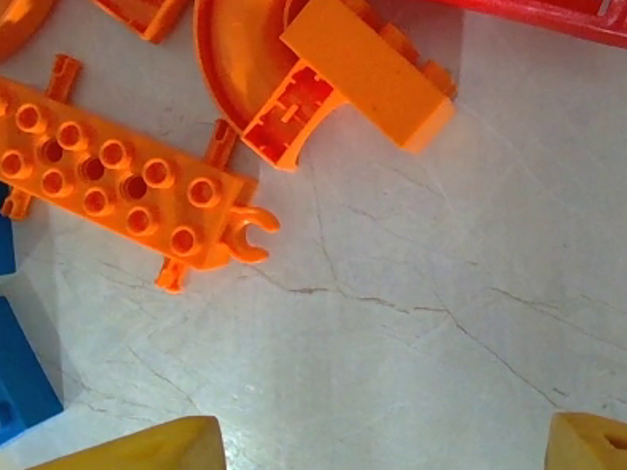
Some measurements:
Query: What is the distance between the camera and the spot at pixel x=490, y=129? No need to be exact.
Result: 192 millimetres
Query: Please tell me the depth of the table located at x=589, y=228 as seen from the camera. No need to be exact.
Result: 185 millimetres
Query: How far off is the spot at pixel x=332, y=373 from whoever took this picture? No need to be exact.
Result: 209 millimetres
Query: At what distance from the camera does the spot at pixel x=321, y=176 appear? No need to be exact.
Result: 207 millimetres
